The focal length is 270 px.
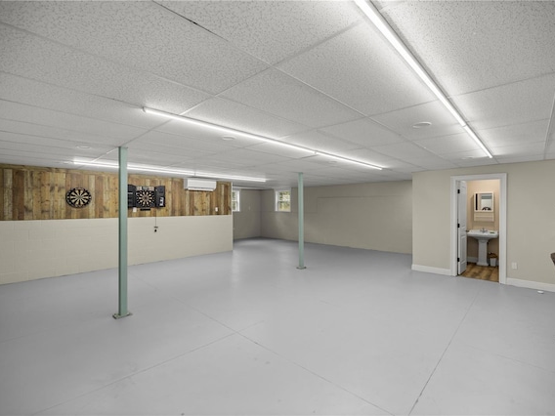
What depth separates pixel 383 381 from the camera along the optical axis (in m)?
2.27

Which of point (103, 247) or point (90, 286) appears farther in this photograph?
point (103, 247)

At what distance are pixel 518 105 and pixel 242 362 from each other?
3262 millimetres

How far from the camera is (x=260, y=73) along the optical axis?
172 cm

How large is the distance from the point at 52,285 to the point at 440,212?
26.1ft

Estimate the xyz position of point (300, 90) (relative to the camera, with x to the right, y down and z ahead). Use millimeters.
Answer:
(165, -845, 1965)

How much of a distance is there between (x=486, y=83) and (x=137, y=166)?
5790 millimetres

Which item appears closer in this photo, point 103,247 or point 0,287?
point 0,287

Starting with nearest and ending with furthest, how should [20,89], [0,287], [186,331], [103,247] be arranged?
[20,89] < [186,331] < [0,287] < [103,247]

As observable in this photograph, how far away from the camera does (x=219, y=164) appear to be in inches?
218

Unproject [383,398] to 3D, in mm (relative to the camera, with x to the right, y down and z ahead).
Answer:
(801, 1441, 2065)

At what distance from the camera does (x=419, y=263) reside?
20.7 feet

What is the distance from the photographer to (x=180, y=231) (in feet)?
25.7

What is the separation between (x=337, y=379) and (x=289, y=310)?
1.59 meters

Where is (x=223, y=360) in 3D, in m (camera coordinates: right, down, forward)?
(-0.51, 1.44, 2.58)

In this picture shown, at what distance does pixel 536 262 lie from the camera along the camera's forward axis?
4.90 metres

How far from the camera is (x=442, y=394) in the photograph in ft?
6.94

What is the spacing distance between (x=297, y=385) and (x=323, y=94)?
230 centimetres

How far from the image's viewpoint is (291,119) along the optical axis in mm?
2617

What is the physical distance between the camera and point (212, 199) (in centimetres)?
870

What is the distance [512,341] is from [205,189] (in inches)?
285

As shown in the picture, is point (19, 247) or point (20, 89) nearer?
point (20, 89)

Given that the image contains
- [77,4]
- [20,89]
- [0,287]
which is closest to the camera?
[77,4]
